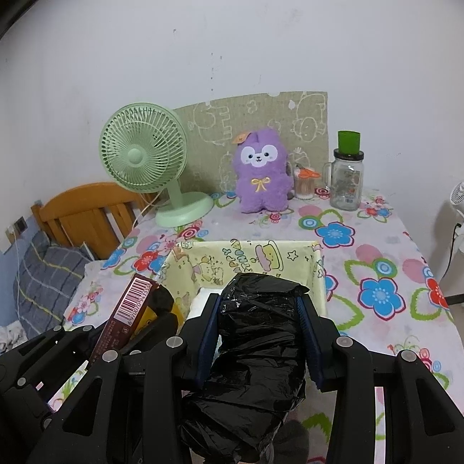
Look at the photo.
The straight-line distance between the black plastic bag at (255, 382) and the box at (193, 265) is 257 millimeters.
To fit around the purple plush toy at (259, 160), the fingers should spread 121 millimeters.
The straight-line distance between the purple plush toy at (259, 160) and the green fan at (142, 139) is 273 millimeters.
